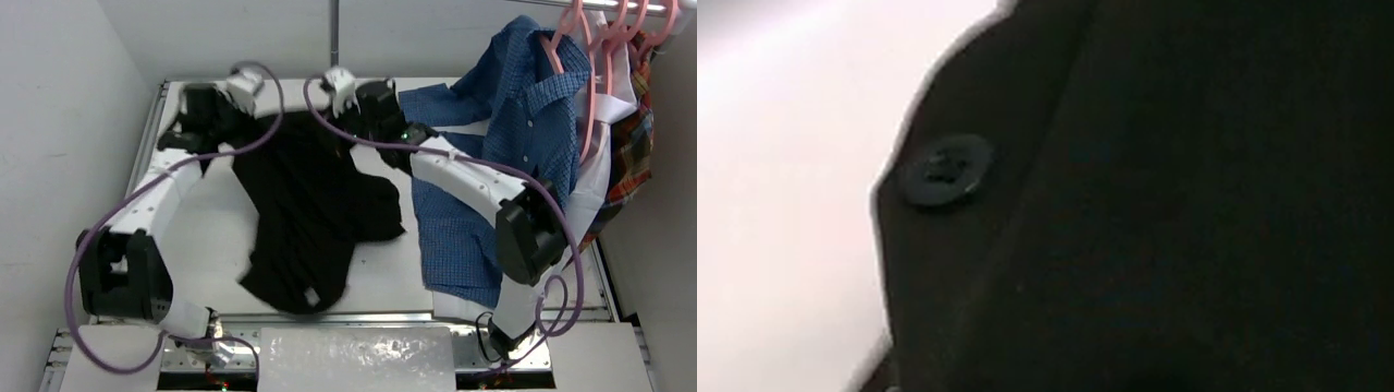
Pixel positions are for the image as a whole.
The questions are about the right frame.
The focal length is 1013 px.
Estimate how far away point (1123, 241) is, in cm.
11.7
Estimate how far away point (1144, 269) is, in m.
0.117
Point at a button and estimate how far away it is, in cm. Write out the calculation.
Position in the image: (946, 171)
Opposite edges: (900, 195), (993, 148)
Apparent size = √((993 − 900)² + (195 − 148)²) = 104 px
True size ≈ 1.4 cm
Depth = focal length × true size ÷ apparent size = 1013 × 1.4 ÷ 104 = 13.6 cm
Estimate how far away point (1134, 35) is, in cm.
12.3
